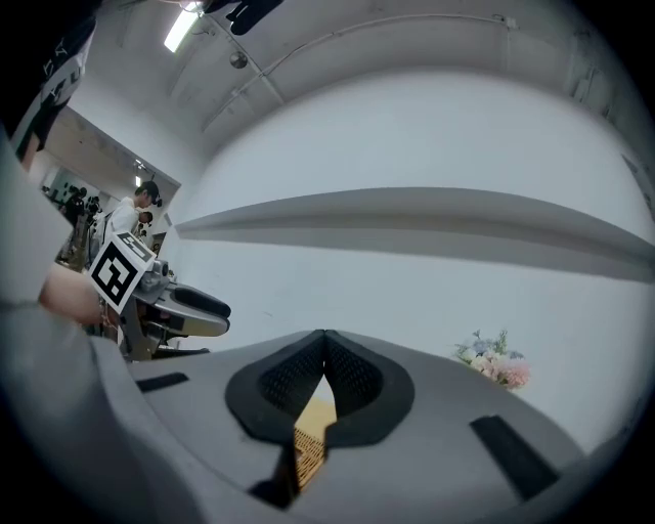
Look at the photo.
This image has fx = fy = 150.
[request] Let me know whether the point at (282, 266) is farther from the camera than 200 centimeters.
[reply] No.
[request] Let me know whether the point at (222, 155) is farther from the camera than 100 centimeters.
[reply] Yes.
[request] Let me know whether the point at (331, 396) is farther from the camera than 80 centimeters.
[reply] No.
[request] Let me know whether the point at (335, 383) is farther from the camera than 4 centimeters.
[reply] Yes.
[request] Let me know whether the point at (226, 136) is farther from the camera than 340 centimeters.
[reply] No.
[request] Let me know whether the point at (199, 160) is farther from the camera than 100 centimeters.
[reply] Yes.
